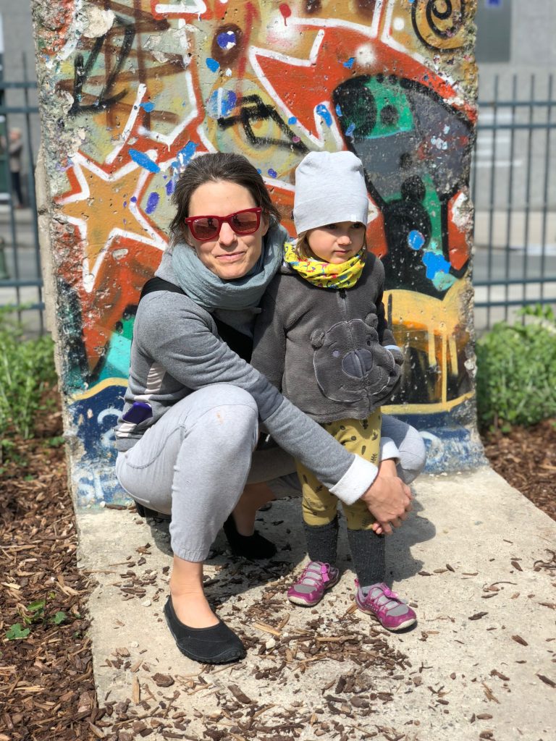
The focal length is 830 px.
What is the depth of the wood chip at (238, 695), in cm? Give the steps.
Edges: (229, 685), (248, 704)
Physical size ≈ 7.4 cm
Apparent size = √((248 − 229)² + (704 − 685)²) = 27 px
Distance from the camera = focal length × physical size / apparent size = 830 × 7.4 / 27 = 227.5 cm
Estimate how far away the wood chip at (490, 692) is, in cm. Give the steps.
Edges: (483, 681), (496, 703)
Physical size ≈ 7.1 cm
Apparent size = √((496 − 483)² + (703 − 681)²) = 26 px
Distance from the camera = focal length × physical size / apparent size = 830 × 7.1 / 26 = 226.7 cm
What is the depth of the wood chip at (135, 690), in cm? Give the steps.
Edges: (136, 676), (136, 704)
Physical size ≈ 8.0 cm
Apparent size = 704 − 676 = 28 px
Distance from the camera = focal length × physical size / apparent size = 830 × 8.0 / 28 = 237.1 cm
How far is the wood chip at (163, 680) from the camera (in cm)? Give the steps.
Edges: (152, 678), (174, 682)
Physical size ≈ 6.4 cm
Apparent size = √((174 − 152)² + (682 − 678)²) = 22 px
Distance from the camera = focal length × physical size / apparent size = 830 × 6.4 / 22 = 241.5 cm
